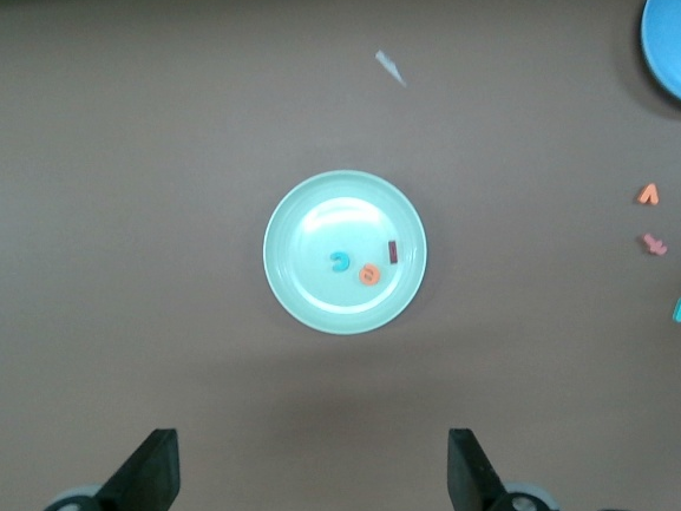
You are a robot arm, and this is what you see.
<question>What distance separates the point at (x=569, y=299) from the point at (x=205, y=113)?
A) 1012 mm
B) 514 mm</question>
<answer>B</answer>
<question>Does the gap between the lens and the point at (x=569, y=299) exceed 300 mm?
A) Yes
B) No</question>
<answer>A</answer>
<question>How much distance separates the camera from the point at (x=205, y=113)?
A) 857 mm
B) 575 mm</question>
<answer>B</answer>
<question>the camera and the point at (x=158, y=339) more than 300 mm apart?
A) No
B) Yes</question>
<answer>B</answer>
